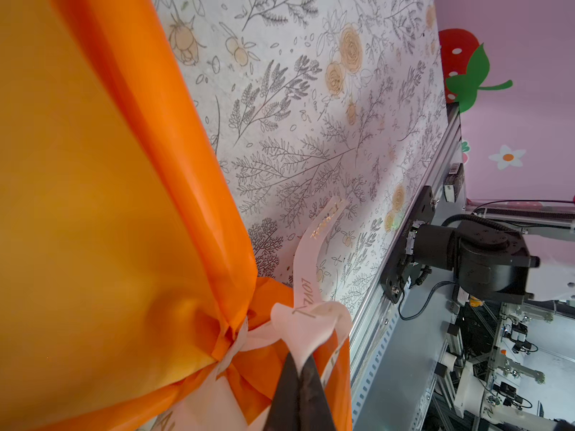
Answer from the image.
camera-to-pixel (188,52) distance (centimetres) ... 15.0
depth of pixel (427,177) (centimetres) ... 42.9
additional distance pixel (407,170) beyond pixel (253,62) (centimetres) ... 19.5
